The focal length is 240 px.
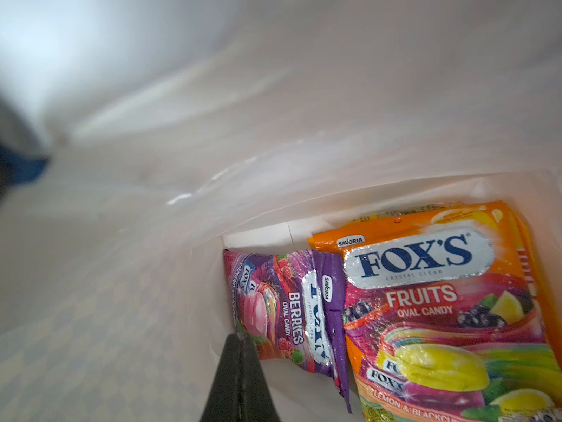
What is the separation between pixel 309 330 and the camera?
0.22m

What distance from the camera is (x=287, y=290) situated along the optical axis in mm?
228

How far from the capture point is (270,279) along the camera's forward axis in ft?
0.77

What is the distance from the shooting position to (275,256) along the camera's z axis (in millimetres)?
235

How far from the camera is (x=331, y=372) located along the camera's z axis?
0.22 metres

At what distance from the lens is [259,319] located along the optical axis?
0.798 feet

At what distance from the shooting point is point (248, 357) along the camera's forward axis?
7.7 cm

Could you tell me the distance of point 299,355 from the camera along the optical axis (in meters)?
0.23

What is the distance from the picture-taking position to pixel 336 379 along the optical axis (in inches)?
8.84
